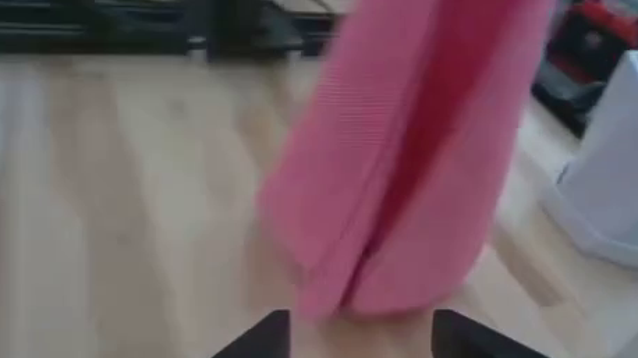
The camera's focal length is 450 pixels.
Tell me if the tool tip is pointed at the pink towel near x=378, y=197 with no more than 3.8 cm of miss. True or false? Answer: True
